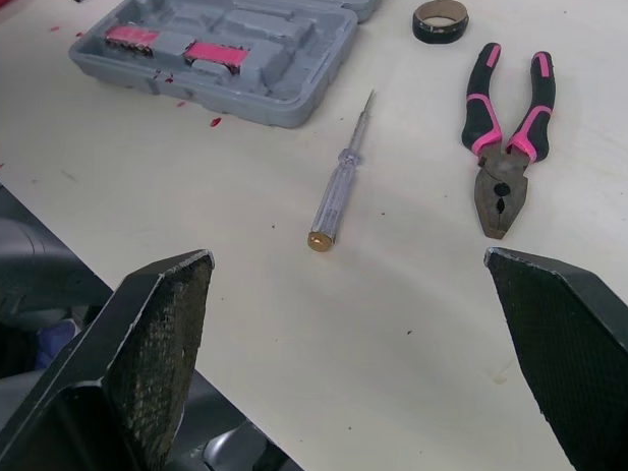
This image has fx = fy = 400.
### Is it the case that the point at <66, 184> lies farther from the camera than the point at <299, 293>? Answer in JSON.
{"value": true}

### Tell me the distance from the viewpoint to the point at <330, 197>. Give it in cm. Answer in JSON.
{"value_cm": 23.4}

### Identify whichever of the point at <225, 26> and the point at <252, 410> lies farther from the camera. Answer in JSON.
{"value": "point at <225, 26>"}

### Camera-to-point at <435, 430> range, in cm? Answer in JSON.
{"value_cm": 16.4}

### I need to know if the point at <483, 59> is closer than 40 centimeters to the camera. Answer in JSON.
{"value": true}

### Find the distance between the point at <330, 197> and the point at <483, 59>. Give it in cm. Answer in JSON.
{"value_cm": 15.9}

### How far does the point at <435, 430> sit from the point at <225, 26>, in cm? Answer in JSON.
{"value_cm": 31.7}

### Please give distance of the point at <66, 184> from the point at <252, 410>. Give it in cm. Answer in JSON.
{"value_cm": 18.8}

